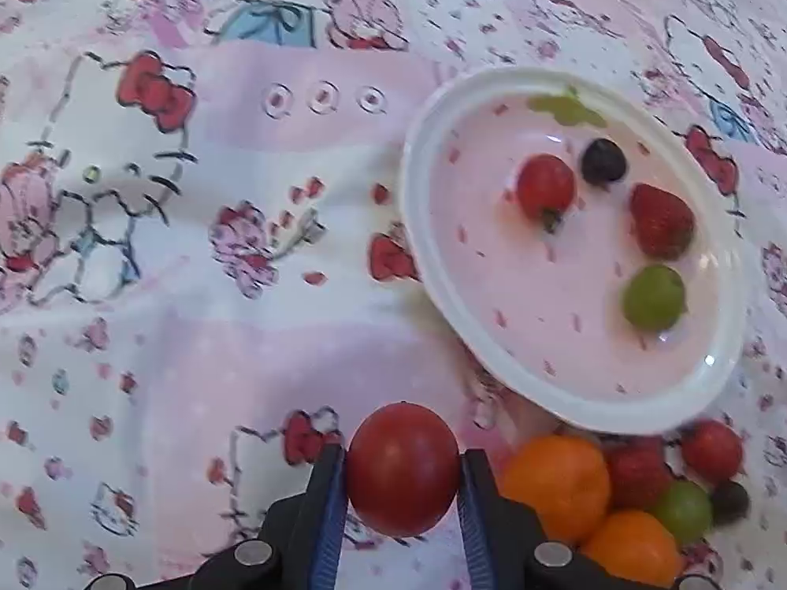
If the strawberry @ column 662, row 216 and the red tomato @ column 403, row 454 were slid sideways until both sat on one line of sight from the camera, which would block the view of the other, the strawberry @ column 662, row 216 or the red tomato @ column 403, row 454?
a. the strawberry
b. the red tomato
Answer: b.
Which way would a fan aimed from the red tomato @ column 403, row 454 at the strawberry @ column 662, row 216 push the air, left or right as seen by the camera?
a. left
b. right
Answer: b.
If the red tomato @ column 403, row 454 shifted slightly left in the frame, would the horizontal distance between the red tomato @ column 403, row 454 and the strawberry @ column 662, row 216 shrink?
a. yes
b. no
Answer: b.
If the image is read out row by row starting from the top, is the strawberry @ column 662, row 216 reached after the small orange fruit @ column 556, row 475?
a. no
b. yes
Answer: a.
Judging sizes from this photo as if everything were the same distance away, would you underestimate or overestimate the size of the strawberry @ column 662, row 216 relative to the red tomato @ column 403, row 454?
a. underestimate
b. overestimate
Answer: a.
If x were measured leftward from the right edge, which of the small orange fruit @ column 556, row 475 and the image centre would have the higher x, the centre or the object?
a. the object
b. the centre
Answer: b.
